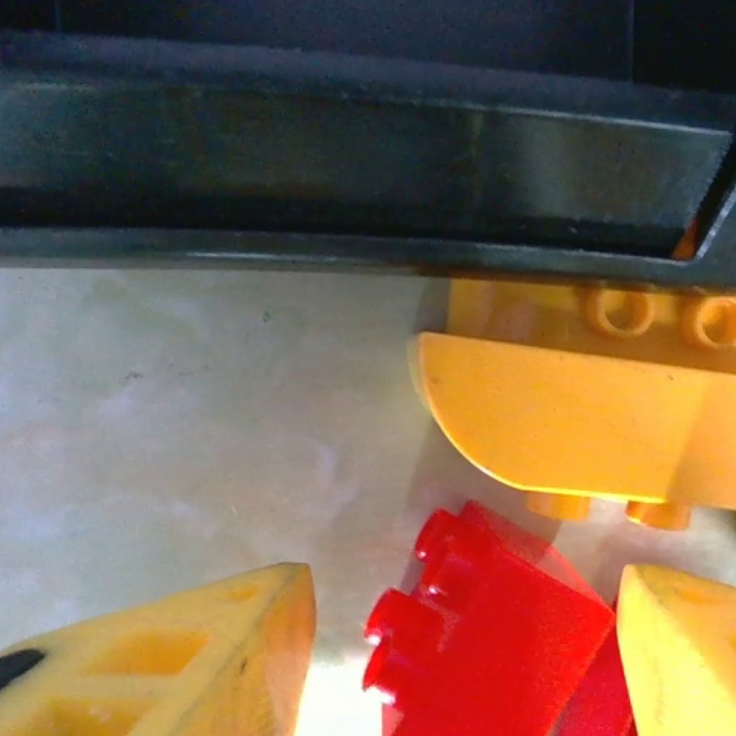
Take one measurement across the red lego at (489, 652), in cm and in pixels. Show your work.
Physical size ≈ 3.1 cm
Edges: (388, 591), (566, 700)
Apparent size = √((566 - 388)² + (700 - 591)²) = 209 px
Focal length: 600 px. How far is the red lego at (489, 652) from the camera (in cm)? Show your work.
Depth = focal length × physical size / apparent size = 600 × 3.1 / 209 = 8.9 cm
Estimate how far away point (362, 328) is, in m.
0.108
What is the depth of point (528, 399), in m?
0.081
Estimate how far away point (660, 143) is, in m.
0.069
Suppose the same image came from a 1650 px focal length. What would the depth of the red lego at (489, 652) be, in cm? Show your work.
Depth = focal length × physical size / apparent size = 1650 × 3.1 / 209 = 24.5 cm
